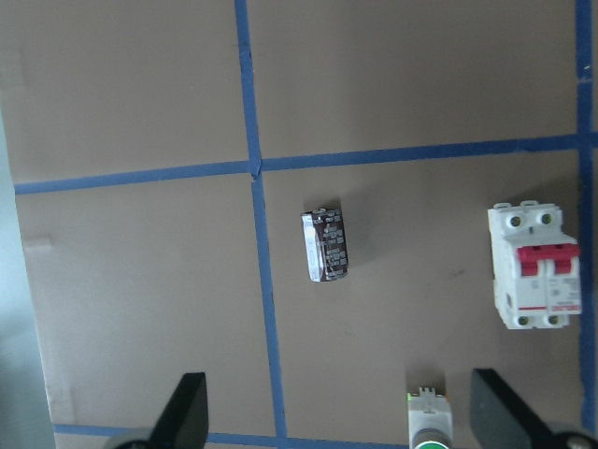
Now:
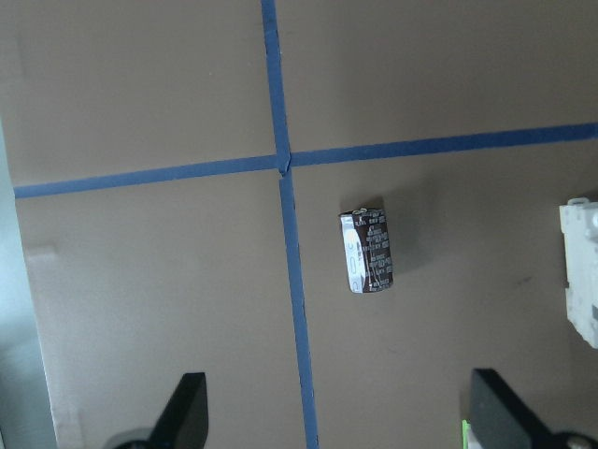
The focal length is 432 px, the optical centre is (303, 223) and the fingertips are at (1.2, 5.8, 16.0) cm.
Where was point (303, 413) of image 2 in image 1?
[271, 389]
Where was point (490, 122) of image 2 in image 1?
[430, 136]
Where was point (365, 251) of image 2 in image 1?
[322, 245]
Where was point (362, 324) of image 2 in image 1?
[321, 309]
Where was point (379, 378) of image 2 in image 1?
[337, 357]
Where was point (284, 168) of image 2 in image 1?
[255, 172]
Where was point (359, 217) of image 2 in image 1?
[318, 216]
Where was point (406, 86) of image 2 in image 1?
[360, 104]
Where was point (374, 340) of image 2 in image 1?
[332, 323]
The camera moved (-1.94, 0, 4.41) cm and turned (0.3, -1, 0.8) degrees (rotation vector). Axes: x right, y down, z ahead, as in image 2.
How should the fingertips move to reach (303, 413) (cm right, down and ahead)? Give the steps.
In image 1: (271, 389)
Lens distortion: small
Corrected for the turn = (271, 389) rotated by (-0.3, 1, -0.8) degrees = (281, 392)
Shift in x = 281 - 303 = -22 px
Pixels from centre = 281 - 303 = -22 px
Depth = (focal length × move right - pixels from centre × move ahead) / shift = (432 × (-1.94) - (-22) × 4.41) / (-22) = (-838.08 - (-97.02)) / (-22) = -741.06 / (-22) = 33.7 cm
Right of the camera = (x - centre x) × depth / focal length = (303 - 303) × 33.7 / 432 = 0.0 cm
Down from the camera = (y - centre y) × depth / focal length = (413 - 223) × 33.7 / 432 = 14.8 cm
Offset = (right, down, depth) - fingertips = (0.0, 14.8, 33.7) - (1.2, 5.8, 16.0) = (-1.2, 9.0, 17.7) cm
Is that point where the fingertips would close? no
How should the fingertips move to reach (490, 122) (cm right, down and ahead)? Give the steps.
In image 1: (430, 136)
Lens distortion: small
Corrected for the turn = (430, 136) rotated by (-0.3, 1, -0.8) degrees = (437, 136)
Shift in x = 437 - 490 = -53 px
Pixels from centre = 437 - 303 = 134 px
Depth = (focal length × move right - pixels from centre × move ahead) / shift = (432 × (-1.94) - 134 × 4.41) / (-53) = (-838.08 - 590.94) / (-53) = -1429.02 / (-53) = 27.0 cm
Right of the camera = (x - centre x) × depth / focal length = (490 - 303) × 27.0 / 432 = 11.7 cm
Down from the camera = (y - centre y) × depth / focal length = (122 - 223) × 27.0 / 432 = -6.3 cm
Offset = (right, down, depth) - fingertips = (11.7, -6.3, 27.0) - (1.2, 5.8, 16.0) = (10.5, -12.1, 11.0) cm
Is that point where the fingertips would close? no
